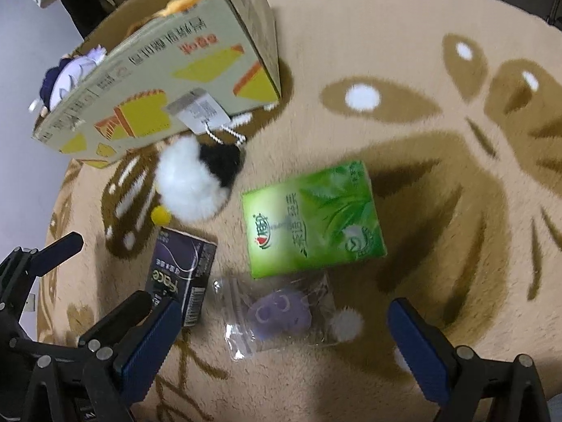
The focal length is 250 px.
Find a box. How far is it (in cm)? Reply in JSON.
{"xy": [183, 258], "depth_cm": 15.8}
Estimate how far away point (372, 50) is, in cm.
16.8
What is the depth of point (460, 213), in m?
0.127
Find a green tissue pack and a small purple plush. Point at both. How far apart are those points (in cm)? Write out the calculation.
Green tissue pack: at (318, 219), depth ≈ 12.6 cm
Small purple plush: at (282, 311), depth ≈ 14.5 cm
Difference in the image plane ≈ 5.7 cm
Depth difference = 14.5 - 12.6 = 1.9 cm
Straight-line distance = √(difference in the image plane² + depth difference²) = √(5.7² + 1.9²) = 6.0 cm
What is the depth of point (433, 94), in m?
0.144
